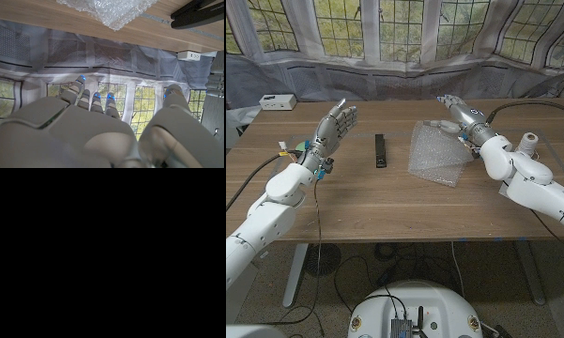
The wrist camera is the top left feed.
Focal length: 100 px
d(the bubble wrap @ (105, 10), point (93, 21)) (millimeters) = 132
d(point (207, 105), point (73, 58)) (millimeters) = 2110
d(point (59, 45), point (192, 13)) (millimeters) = 483
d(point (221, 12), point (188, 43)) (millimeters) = 397
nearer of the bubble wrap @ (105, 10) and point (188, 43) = bubble wrap @ (105, 10)
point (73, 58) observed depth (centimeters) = 47.1
